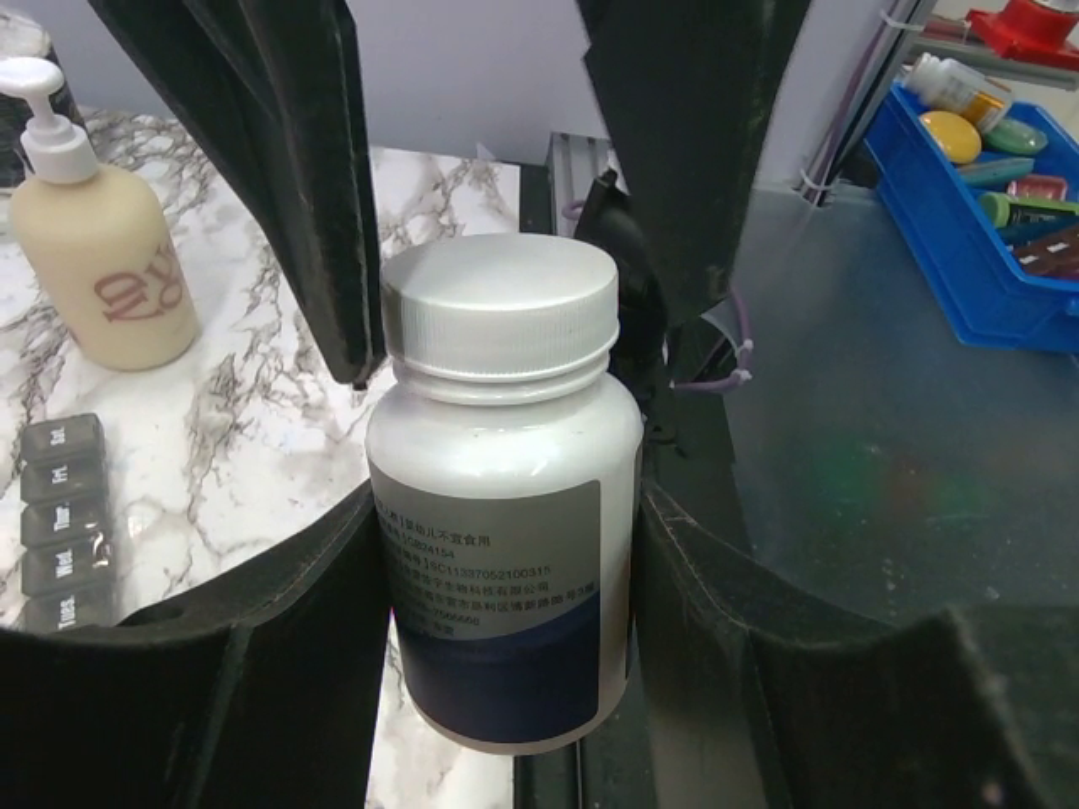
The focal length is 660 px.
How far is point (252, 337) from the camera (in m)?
0.485
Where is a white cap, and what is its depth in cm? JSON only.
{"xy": [515, 307], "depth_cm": 9.3}
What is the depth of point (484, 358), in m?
0.095
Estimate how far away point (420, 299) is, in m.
0.095
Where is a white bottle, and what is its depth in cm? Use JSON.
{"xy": [503, 437], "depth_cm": 10.0}
